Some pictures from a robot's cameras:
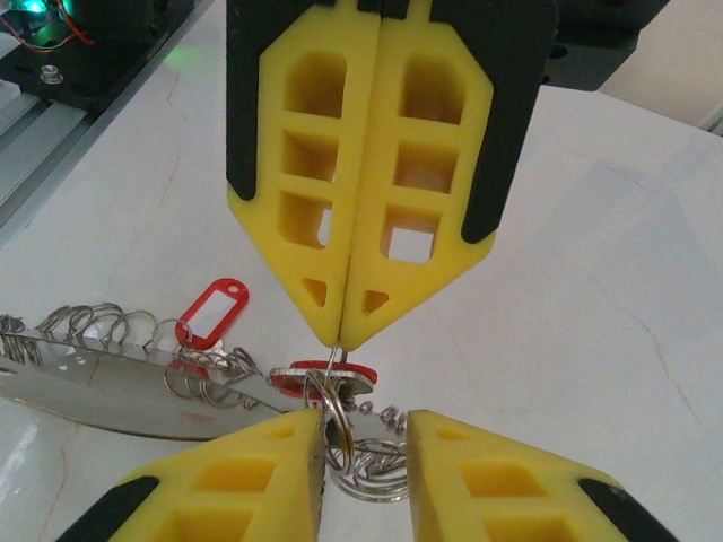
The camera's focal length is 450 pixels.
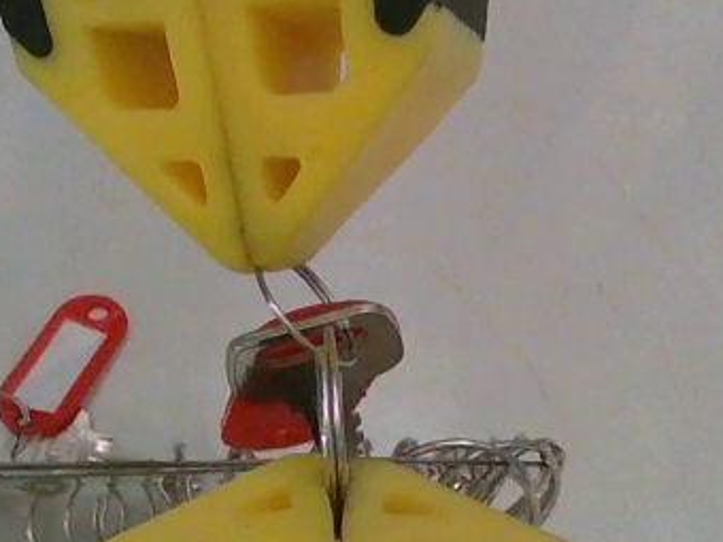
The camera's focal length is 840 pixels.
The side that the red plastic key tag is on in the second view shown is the left.
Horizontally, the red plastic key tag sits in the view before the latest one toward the left.
